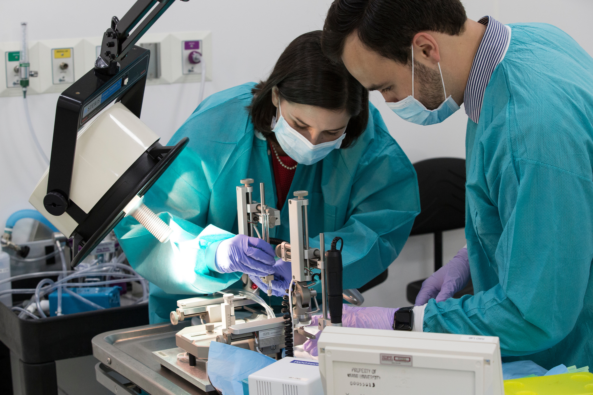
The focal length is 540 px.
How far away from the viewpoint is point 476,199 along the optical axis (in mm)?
1028

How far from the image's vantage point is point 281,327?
3.72 ft

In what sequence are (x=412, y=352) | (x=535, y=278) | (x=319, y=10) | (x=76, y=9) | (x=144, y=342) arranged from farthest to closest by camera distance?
(x=319, y=10) → (x=76, y=9) → (x=144, y=342) → (x=535, y=278) → (x=412, y=352)

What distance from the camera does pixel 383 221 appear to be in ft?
5.08

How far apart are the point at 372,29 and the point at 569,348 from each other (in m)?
0.75

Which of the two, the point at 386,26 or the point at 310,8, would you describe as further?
the point at 310,8

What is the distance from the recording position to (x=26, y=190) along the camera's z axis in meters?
2.24

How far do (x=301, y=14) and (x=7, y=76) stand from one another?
1.32 m

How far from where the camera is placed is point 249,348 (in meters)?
1.14

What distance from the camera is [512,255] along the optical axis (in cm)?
92

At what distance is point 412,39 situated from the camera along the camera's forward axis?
1039 millimetres

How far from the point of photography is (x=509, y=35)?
1037mm

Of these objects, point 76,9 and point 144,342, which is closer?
point 144,342

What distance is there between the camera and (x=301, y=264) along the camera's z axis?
1.06 m

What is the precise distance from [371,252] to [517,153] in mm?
651

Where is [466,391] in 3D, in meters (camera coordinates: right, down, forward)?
(0.22, 0.25, 0.70)

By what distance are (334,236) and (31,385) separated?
113cm

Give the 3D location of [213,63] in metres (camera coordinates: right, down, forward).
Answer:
(-0.38, -0.61, 2.45)

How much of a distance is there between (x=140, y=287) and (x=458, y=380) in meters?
1.73

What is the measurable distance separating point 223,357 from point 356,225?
0.63 metres

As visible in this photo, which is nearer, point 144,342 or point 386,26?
point 386,26

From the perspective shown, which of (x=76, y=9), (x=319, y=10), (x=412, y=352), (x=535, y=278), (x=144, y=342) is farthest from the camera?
(x=319, y=10)

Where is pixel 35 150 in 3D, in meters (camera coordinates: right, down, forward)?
(-1.08, -0.19, 2.23)
